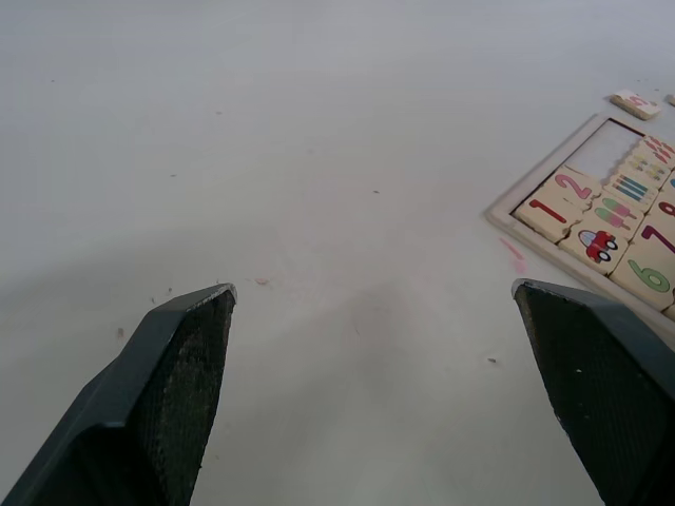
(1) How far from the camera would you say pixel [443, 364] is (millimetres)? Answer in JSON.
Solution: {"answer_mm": 156}
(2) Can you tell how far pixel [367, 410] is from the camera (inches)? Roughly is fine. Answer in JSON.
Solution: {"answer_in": 5}
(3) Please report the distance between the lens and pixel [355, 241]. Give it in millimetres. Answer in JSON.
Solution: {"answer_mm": 191}
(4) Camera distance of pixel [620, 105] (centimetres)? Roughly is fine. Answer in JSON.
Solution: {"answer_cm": 35}
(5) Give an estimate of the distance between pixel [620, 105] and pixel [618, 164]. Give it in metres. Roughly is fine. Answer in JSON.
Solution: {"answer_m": 0.11}
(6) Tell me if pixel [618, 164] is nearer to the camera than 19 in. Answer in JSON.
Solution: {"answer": true}
